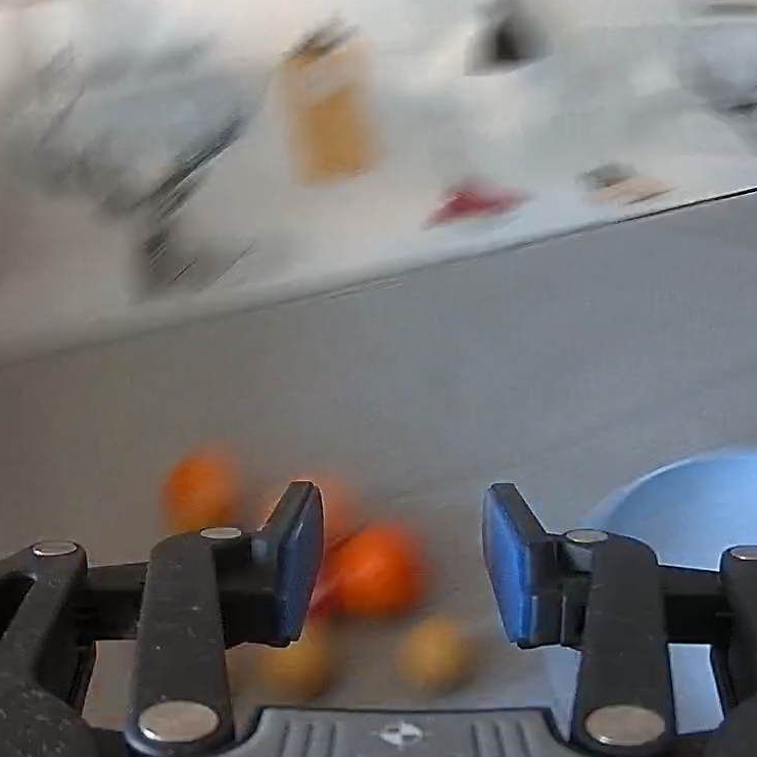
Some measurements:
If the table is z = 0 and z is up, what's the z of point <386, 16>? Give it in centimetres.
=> About 15 cm
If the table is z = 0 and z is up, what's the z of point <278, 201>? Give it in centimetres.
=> About 2 cm
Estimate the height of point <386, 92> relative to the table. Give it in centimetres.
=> About 9 cm
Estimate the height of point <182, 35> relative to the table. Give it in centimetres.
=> About 16 cm
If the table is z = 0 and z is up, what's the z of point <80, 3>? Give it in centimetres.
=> About 20 cm
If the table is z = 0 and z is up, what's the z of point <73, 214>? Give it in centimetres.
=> About 4 cm
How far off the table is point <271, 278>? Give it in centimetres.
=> About 0 cm
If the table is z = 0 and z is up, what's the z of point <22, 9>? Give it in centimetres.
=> About 21 cm
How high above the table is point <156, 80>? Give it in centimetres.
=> About 13 cm
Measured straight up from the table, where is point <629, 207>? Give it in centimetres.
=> About 0 cm
